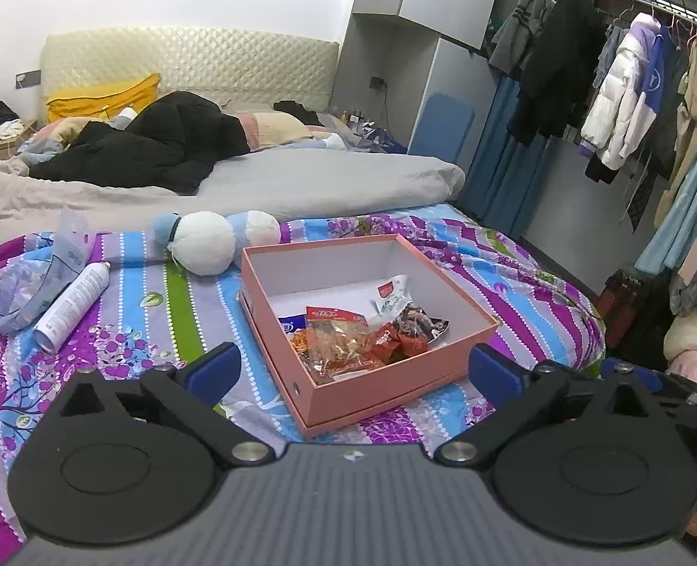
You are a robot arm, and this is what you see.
From the camera, how far is the spot at (444, 157)? Give it in feet.

6.6

From the camera, how far is the box at (385, 395)? Give it in feet.

1.6

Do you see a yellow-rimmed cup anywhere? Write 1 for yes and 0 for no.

0

